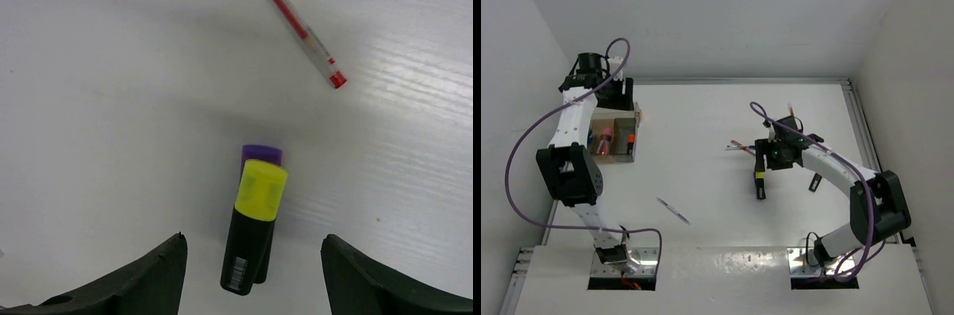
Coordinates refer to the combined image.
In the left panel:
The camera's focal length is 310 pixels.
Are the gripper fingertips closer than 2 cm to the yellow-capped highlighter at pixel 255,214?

nope

